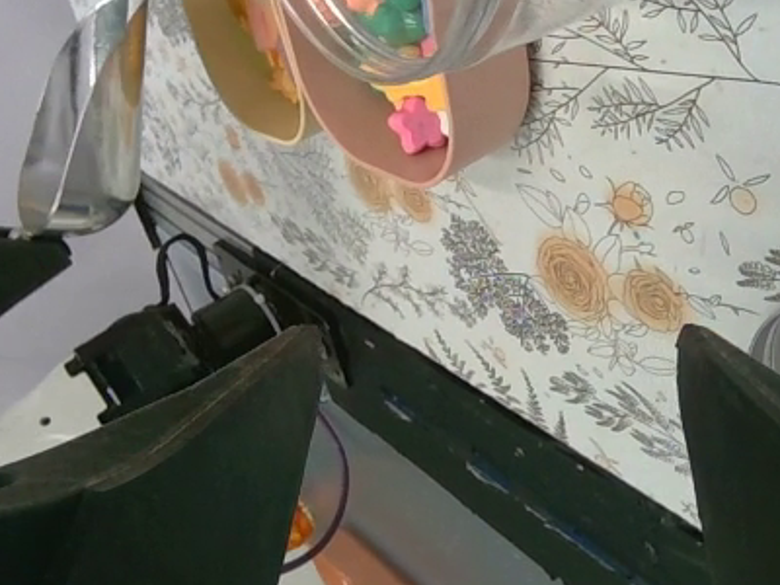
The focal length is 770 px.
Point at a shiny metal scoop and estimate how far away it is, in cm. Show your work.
Location: (80, 168)
Endpoints: (76, 233), (86, 17)
Apparent size = √((86 - 76)² + (233 - 17)²) = 216 px
Actual size ≈ 9.2 cm
Distance = focal length × actual size / apparent size = 770 × 9.2 / 216 = 32.8 cm
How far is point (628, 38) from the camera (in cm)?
23.7
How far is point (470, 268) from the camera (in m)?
0.373
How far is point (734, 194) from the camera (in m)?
0.234
